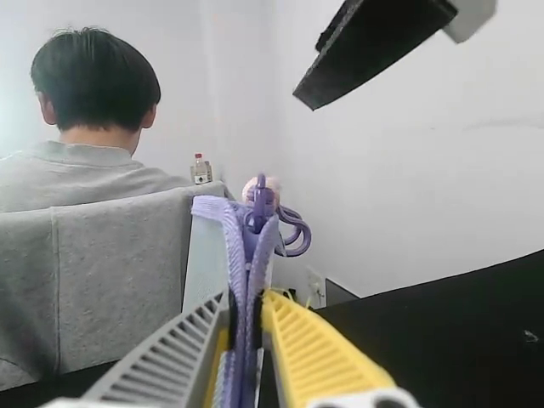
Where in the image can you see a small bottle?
[201, 168]

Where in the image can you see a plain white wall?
(408,170)

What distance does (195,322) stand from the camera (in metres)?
0.104

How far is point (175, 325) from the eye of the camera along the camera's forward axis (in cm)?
10.2

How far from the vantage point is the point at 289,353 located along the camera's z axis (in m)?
0.090

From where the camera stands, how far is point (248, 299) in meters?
0.124

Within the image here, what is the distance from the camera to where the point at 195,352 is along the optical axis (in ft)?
0.298

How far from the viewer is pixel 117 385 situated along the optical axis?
7.9cm

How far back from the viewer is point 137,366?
0.085 meters
